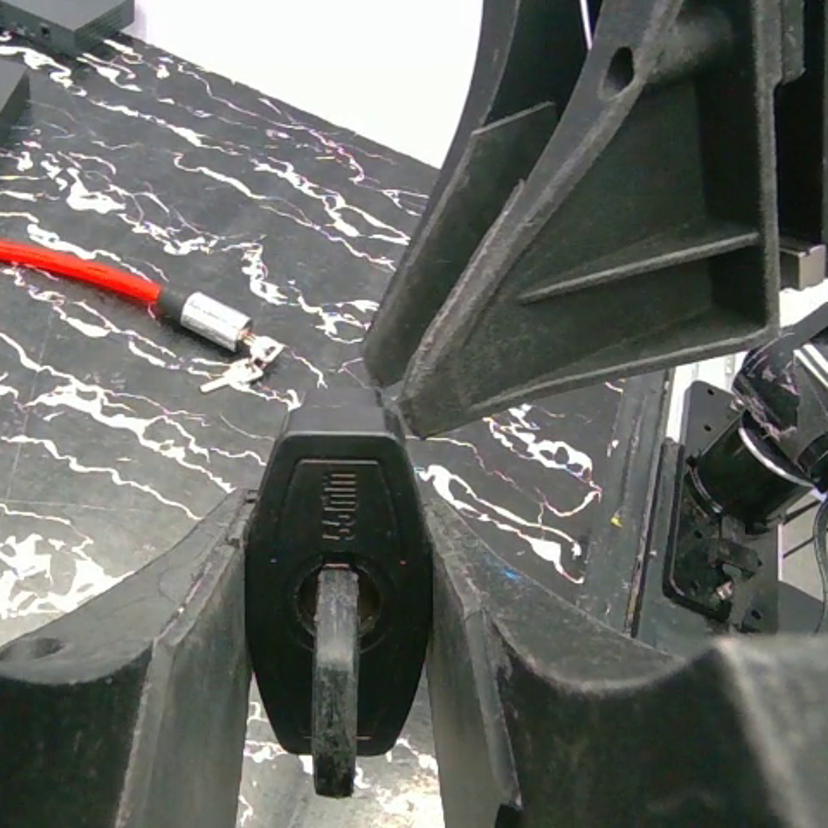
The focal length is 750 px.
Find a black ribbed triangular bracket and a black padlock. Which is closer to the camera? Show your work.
Black ribbed triangular bracket: at (614, 283), depth ~ 15.9 cm
Black padlock: at (335, 516), depth ~ 11.4 cm
Comparison: 11.4 < 15.9
Closer: black padlock
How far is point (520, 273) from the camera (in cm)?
15.4
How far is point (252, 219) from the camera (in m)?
0.574
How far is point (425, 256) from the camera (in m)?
0.183
